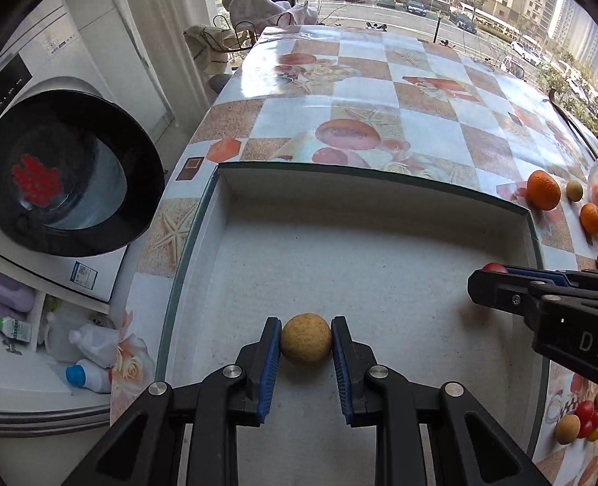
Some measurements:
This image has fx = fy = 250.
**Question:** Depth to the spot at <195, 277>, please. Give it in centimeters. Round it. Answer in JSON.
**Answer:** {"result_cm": 12}

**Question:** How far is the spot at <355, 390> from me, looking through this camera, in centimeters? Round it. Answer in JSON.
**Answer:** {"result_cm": 7}

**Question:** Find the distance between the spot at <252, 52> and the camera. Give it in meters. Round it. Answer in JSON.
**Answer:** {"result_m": 0.29}

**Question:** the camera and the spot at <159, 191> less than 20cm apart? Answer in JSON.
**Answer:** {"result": false}

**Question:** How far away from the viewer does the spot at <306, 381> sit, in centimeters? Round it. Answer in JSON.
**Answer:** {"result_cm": 11}

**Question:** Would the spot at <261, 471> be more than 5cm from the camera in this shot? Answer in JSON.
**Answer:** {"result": true}

